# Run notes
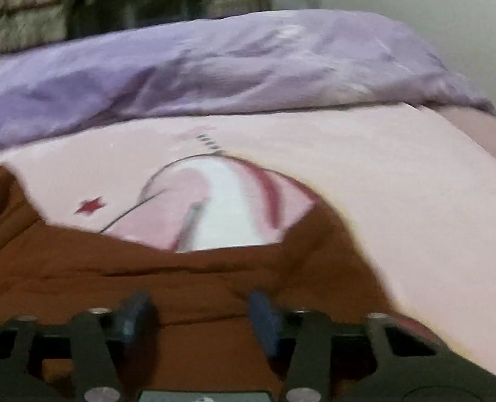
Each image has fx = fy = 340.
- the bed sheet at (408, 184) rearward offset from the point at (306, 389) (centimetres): 22
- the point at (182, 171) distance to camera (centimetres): 29
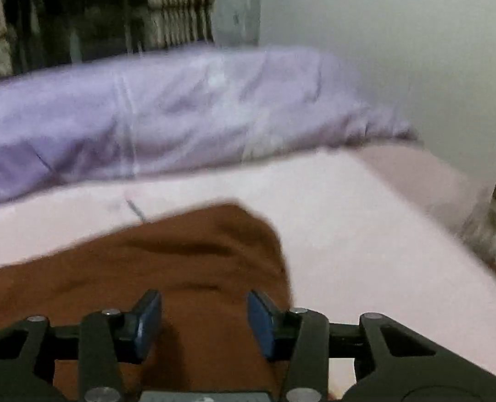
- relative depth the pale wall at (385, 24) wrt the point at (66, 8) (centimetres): -117
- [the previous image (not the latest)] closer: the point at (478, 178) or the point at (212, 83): point at (478, 178)
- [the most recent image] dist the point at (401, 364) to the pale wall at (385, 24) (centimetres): 140
